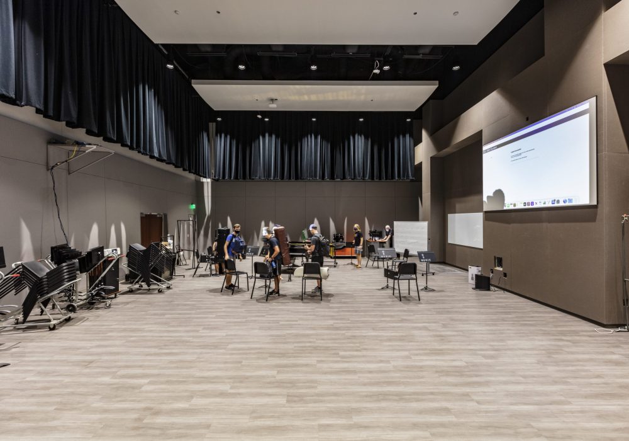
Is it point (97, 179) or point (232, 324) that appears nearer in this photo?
point (232, 324)

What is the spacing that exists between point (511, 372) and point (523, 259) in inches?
155

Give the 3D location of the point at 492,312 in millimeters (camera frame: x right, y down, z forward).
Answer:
(3229, 1657, 5297)

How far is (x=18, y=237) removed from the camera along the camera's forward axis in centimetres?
510

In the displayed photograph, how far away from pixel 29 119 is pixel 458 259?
1160 cm

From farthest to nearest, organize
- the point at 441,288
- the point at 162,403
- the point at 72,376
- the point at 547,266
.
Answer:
1. the point at 441,288
2. the point at 547,266
3. the point at 72,376
4. the point at 162,403

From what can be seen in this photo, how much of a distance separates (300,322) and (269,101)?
874 centimetres

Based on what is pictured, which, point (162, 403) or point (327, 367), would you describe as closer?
point (162, 403)

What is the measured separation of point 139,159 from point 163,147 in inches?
51.7

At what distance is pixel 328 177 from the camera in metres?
13.5

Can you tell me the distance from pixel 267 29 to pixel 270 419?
749 centimetres

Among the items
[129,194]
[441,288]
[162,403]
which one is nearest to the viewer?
[162,403]

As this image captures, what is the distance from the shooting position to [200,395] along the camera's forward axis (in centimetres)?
272

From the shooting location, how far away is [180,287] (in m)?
7.42

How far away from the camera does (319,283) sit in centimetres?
672

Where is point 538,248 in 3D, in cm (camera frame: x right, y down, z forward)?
(441, 55, 577)

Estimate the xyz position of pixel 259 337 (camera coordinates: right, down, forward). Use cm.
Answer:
(-77, 165, 411)

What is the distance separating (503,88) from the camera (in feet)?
22.2

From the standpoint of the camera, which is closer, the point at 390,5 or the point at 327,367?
the point at 327,367

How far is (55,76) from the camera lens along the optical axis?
4734mm

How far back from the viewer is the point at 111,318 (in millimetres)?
5023

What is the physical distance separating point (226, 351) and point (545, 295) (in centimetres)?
585

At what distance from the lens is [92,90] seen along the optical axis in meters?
5.45
